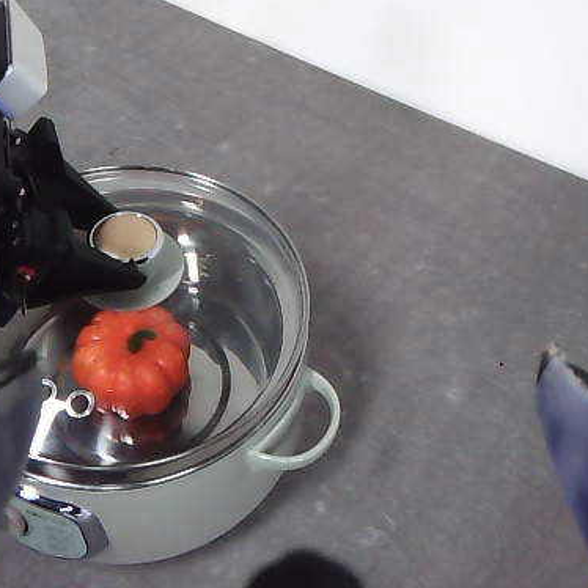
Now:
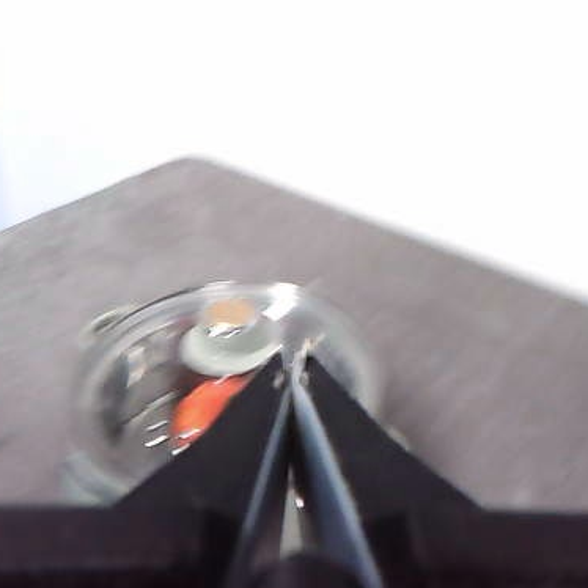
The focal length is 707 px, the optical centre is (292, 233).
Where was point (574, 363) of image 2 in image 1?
[502, 241]
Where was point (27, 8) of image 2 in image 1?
out of view
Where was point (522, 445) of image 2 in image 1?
[448, 340]
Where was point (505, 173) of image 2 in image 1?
[441, 19]
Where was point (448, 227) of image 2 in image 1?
[374, 76]
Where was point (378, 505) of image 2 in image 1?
on the gripper
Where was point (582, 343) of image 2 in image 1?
[511, 216]
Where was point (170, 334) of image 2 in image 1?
hidden
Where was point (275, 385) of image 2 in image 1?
on the gripper
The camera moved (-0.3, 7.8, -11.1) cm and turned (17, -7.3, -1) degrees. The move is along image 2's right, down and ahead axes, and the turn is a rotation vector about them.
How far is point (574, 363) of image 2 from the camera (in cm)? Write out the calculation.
Match in image 1: (502, 241)
Lens distortion: small
Corrected for the turn = (502, 241) rotated by (-17, 7.3, 1) degrees = (617, 469)
Disparity in y = 469 - 363 = 106 px
Pixels from centre = 469 - 233 = 236 px
Depth = (focal length * move down - pixels from centre * move ahead) / disparity = (707 * 7.8 - 236 * (-11.1)) / 106 = (5514.6 - (-2619.6)) / 106 = 8134.2 / 106 = 76.7 cm
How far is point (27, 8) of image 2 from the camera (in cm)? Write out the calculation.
Match in image 1: out of view, so can't triangulate
Depth by eye ≈ 138.3 cm
